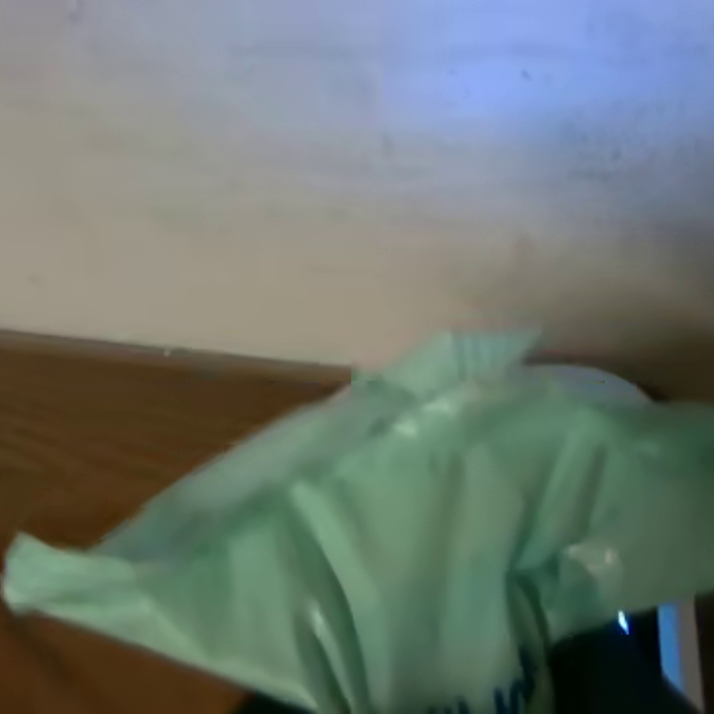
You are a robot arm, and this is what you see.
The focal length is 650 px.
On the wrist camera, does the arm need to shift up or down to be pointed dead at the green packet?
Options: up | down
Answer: up
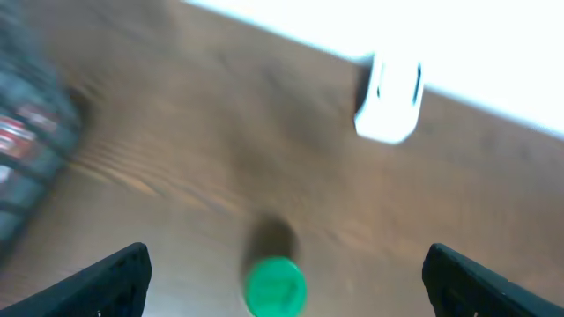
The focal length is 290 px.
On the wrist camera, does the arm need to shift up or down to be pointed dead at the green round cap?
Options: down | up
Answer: down
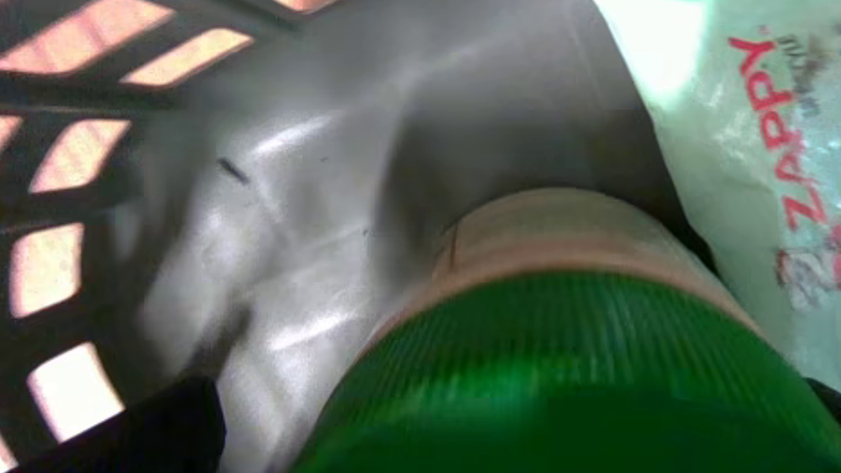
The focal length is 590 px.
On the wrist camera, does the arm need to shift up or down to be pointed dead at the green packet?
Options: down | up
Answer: up
